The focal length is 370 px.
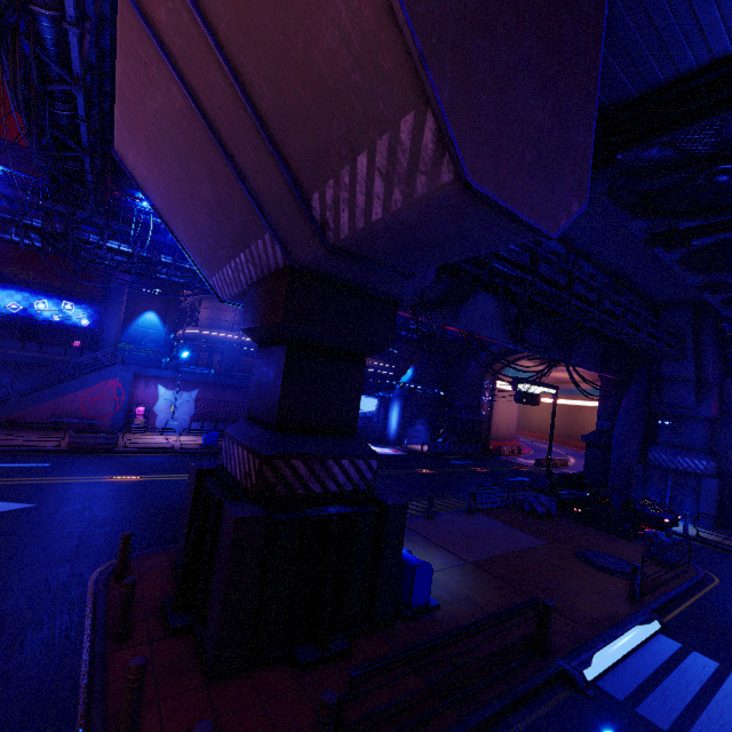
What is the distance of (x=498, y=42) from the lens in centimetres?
391

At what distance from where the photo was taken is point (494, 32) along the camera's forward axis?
3.87 metres

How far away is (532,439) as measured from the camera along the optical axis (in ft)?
236

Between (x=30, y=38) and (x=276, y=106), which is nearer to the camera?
(x=276, y=106)

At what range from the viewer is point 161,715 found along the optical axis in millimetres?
5402

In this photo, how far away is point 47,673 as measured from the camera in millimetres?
6070

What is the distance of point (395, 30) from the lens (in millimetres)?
3346

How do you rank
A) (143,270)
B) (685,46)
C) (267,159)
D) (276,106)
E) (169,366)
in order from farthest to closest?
(169,366)
(143,270)
(685,46)
(267,159)
(276,106)

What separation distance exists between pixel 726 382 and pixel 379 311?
26389 millimetres

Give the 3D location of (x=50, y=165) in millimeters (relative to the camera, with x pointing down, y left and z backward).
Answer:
(-8955, 14057, -16328)

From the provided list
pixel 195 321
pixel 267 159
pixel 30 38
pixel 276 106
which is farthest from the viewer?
pixel 195 321

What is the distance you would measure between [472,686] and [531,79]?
9458mm

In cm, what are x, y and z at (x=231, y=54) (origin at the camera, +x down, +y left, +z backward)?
(-419, 181, -492)

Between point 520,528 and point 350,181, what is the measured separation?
16408 mm

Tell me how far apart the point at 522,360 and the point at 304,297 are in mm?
38865

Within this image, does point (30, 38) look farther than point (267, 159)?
Yes

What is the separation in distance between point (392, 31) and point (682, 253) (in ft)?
48.2

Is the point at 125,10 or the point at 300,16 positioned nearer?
the point at 300,16

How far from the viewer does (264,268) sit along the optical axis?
825 centimetres

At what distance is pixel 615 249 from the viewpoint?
1608 cm

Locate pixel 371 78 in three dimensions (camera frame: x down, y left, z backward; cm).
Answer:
(-297, -5, -379)

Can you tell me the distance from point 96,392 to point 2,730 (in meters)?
23.9

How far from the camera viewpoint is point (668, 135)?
26.1 feet
